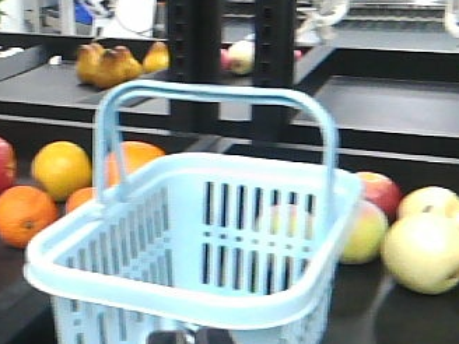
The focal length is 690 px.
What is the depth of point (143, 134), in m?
1.07
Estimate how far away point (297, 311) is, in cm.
41.3
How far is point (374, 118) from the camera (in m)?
1.37
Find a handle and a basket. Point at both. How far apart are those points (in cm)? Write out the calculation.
Handle: pixel (133, 88), depth ≈ 51.2 cm
Basket: pixel (207, 239), depth ≈ 68.9 cm
Offset across the image ≈ 13.5 cm
Depth offset = 68.9 - 51.2 = 17.7 cm
Total distance = sqrt(offset across the image^2 + depth offset^2) = sqrt(13.5^2 + 17.7^2) = 22.3 cm
